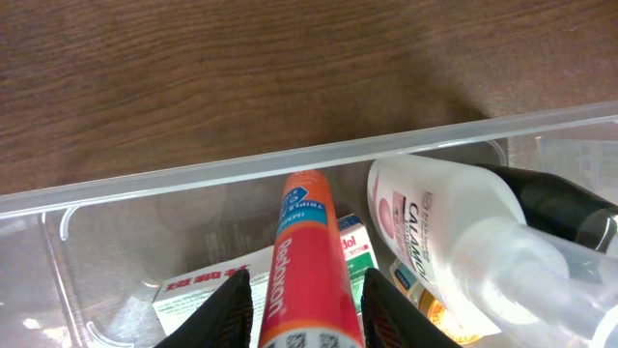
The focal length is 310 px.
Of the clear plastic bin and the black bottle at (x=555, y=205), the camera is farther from the clear plastic bin.
